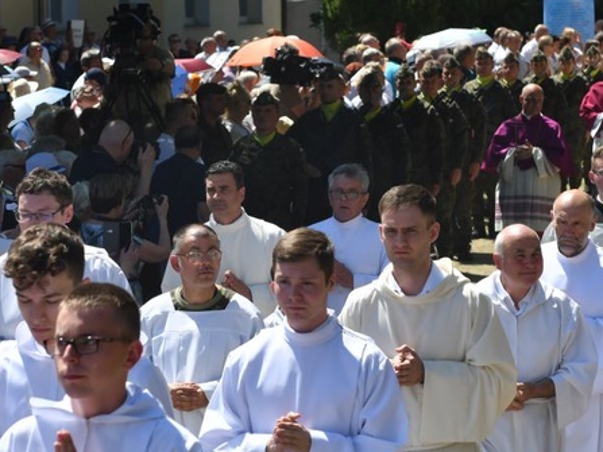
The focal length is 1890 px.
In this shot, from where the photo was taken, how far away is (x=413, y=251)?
749 centimetres

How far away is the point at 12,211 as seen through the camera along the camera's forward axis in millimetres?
10896

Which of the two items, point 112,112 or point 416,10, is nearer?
point 112,112

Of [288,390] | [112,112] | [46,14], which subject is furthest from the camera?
[46,14]

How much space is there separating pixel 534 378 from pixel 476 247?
11800 millimetres

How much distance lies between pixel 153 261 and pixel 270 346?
13.4 feet

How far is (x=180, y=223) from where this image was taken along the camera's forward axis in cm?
1203

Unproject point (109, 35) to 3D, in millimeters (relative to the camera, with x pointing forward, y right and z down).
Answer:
(14255, -1446, -1436)

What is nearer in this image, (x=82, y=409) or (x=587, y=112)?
(x=82, y=409)

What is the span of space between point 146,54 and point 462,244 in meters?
5.38

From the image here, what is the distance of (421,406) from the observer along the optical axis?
745 centimetres

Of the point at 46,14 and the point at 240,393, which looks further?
the point at 46,14

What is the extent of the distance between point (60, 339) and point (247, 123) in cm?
1155

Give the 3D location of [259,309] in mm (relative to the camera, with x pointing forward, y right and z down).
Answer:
(9676, -215, 429)

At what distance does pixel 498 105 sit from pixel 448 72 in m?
0.94

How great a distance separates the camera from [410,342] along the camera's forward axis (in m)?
7.56

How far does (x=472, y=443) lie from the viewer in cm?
774

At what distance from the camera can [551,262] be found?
31.2ft

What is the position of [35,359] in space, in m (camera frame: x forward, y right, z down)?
(6.00, -0.85, 0.43)

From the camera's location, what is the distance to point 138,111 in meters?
14.1

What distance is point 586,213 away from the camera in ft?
31.0

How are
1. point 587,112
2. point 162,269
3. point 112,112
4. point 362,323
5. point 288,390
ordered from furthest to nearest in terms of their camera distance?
point 587,112 → point 112,112 → point 162,269 → point 362,323 → point 288,390

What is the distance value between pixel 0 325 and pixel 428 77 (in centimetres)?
1003
